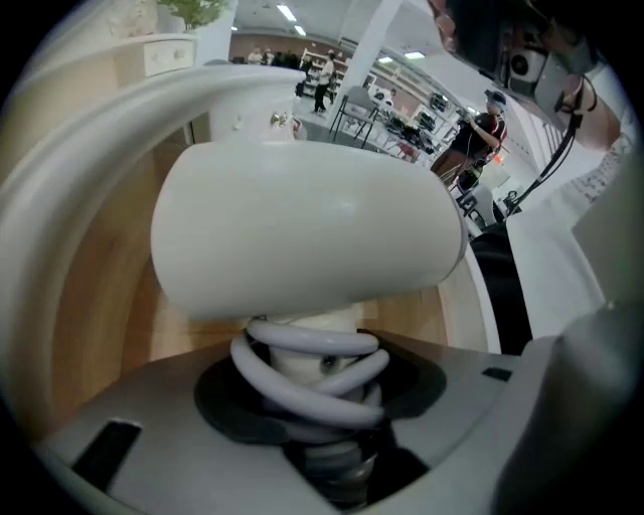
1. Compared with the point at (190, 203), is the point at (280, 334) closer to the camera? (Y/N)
N
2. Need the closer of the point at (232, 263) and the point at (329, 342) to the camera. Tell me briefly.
The point at (232, 263), I think.
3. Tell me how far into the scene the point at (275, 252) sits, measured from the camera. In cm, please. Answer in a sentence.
The depth is 4.2 cm.
